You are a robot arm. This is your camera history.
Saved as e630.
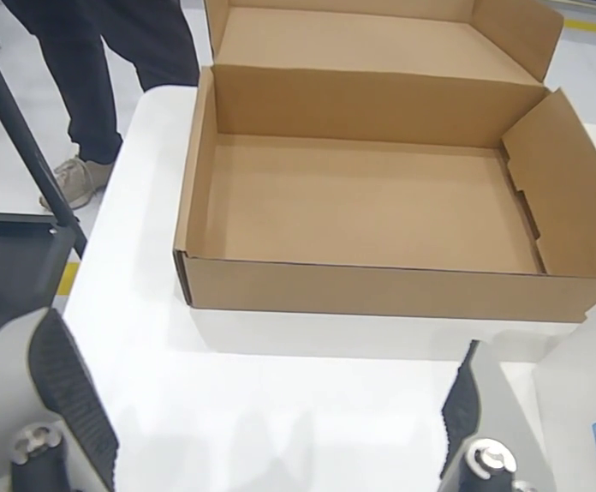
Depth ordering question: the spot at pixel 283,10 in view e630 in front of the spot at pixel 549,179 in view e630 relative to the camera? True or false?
False
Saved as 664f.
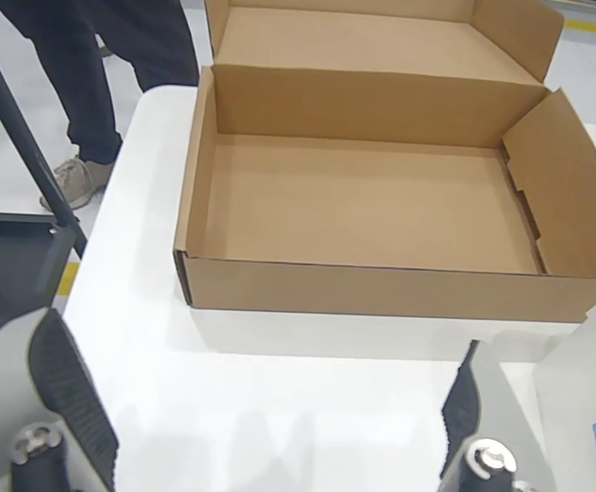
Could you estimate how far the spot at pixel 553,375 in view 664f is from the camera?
10.9 inches
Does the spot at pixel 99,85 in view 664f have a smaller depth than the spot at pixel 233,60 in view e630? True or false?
False
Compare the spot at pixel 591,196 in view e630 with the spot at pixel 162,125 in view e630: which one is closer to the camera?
The spot at pixel 591,196 in view e630
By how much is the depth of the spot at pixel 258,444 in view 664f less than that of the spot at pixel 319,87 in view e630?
6.0 inches
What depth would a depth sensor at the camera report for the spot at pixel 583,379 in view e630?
9.7 inches
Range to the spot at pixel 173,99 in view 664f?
17.3 inches
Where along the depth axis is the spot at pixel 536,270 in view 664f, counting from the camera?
14.5 inches
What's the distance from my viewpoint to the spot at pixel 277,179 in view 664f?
15.3 inches
